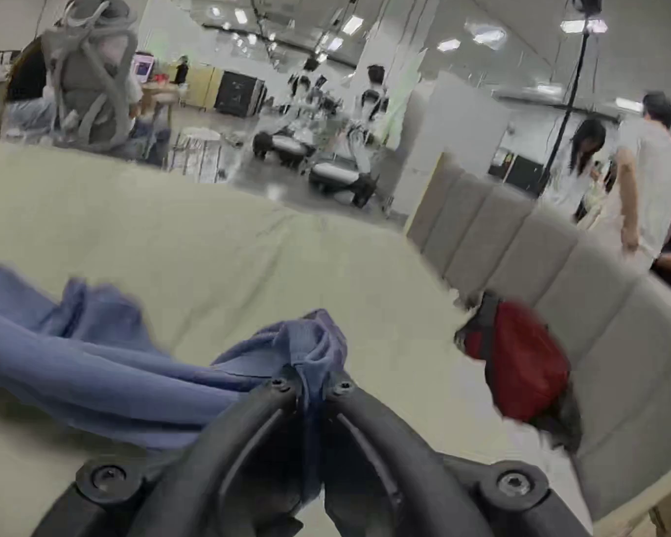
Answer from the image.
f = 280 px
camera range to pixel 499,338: 46.0 cm
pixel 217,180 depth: 224.5 cm
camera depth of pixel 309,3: 487.3 cm
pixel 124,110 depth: 83.3 cm
